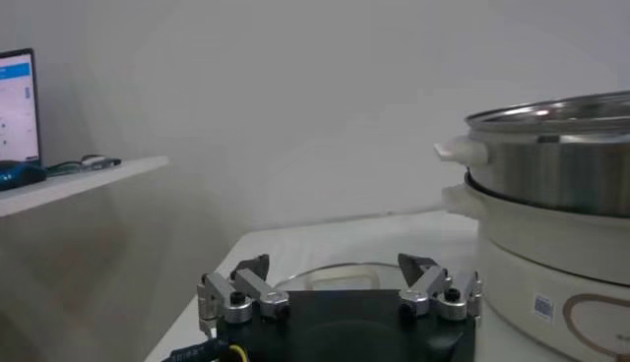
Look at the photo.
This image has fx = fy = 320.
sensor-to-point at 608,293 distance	9.8 inches
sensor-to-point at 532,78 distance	25.3 inches
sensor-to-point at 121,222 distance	31.2 inches
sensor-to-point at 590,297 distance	10.1 inches
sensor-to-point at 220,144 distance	28.7 inches
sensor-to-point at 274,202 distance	29.5 inches
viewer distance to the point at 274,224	30.0 inches
